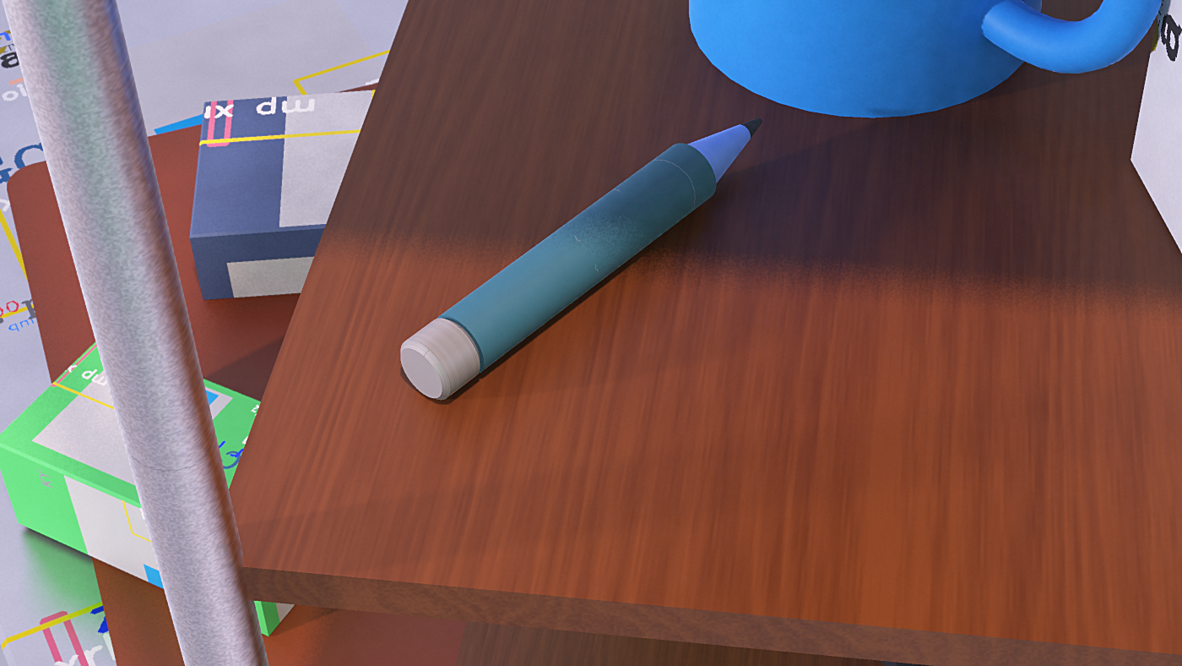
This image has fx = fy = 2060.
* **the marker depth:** 37.2 cm
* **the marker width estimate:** 1.2 cm
